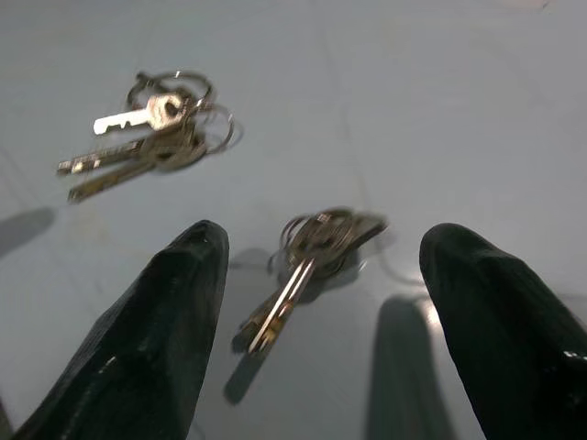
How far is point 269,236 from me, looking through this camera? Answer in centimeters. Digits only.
12.6
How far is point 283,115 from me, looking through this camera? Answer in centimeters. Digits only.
17.1
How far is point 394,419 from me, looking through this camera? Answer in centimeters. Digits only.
8.9
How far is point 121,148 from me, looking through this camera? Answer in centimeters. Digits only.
15.0
